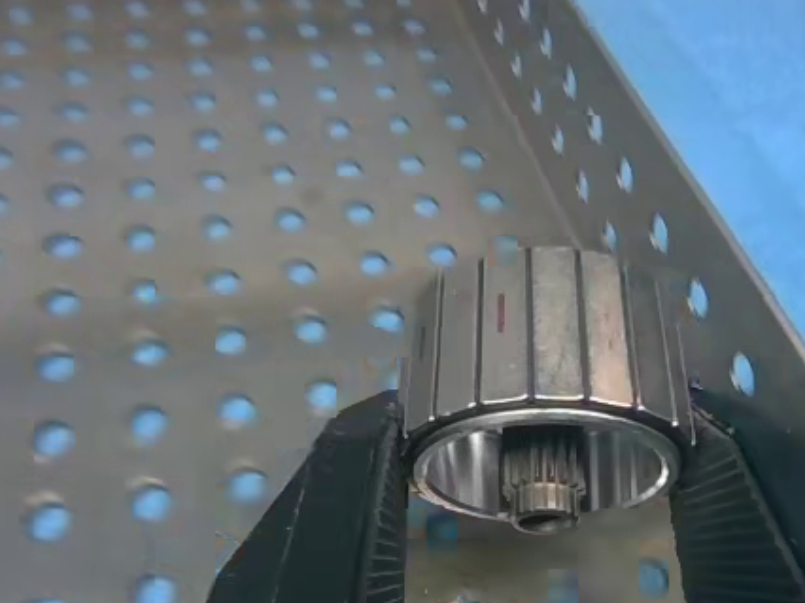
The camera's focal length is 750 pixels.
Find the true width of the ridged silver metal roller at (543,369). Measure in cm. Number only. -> 3.3
